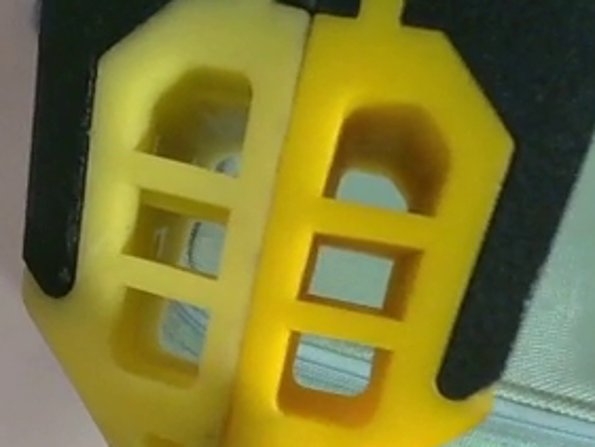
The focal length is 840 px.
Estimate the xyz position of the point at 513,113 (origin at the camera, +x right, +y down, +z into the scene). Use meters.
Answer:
(0.018, -0.009, 0.078)

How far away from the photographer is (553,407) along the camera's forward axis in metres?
0.25

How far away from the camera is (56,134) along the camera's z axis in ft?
0.27

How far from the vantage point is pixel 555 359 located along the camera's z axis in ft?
0.88

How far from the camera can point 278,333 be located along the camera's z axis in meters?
0.09

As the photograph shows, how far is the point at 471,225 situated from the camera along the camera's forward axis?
0.265 ft

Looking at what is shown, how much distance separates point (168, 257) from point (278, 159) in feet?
0.06

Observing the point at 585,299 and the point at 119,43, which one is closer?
the point at 119,43

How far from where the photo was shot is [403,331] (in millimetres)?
84

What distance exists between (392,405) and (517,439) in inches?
7.28

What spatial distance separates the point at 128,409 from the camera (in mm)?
90

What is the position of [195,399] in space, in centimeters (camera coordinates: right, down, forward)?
(-1.1, 1.9, 8.9)

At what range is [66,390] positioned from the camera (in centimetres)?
32.6

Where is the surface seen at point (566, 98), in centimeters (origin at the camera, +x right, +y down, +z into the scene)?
(2.3, -1.1, 7.7)

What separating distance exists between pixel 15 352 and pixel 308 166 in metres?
0.29

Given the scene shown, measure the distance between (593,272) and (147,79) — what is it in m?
0.26

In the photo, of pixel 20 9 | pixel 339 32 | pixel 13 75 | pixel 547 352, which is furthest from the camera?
pixel 20 9

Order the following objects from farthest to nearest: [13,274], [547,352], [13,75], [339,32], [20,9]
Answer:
[20,9], [13,75], [13,274], [547,352], [339,32]

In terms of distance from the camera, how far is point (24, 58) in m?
0.50

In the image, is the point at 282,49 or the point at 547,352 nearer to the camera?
the point at 282,49

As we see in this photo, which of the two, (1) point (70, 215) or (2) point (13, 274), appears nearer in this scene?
(1) point (70, 215)

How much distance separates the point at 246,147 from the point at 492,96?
0.02 meters
